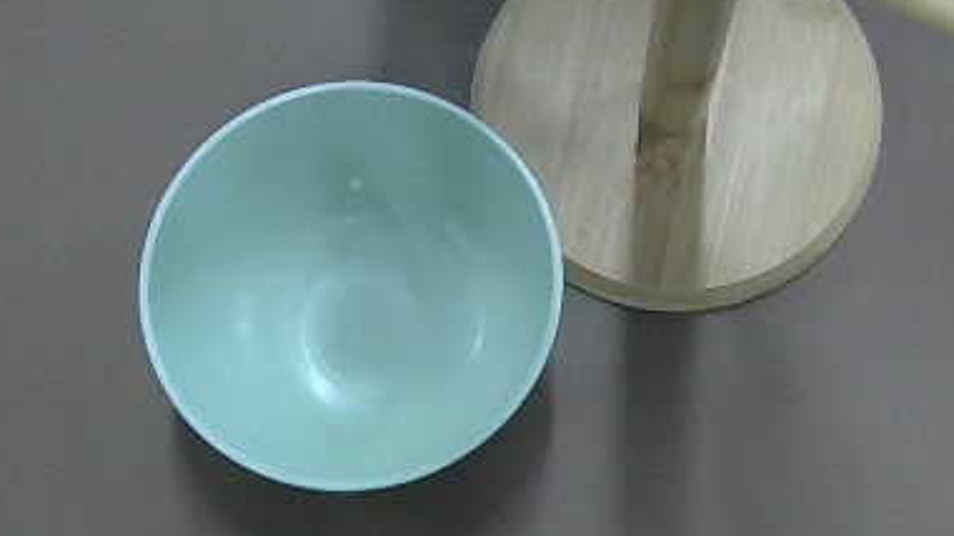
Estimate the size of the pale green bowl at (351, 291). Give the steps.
True size ≈ 13.4 cm
Opposite edges: (141, 286), (562, 286)
Size in pixels = 562 − 141 = 421 px
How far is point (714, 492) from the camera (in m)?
0.41
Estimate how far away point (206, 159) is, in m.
0.38
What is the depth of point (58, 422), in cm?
42.2
